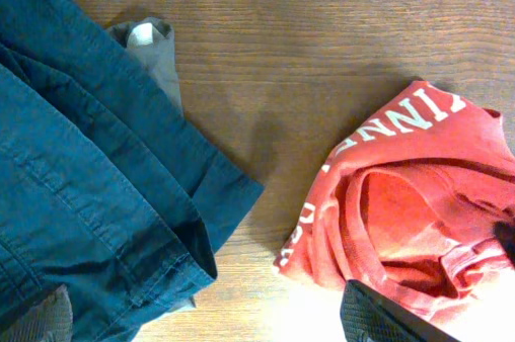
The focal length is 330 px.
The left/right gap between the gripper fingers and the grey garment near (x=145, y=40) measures 4.9cm to the left.
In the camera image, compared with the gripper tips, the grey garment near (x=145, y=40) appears higher.
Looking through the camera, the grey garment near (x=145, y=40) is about 25.7cm away.
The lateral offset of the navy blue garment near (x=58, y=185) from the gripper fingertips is 9.3cm to the left.
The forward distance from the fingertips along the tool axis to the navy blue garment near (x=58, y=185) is 11.2cm.
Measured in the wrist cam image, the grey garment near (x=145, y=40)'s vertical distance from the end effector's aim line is 5.9cm up.
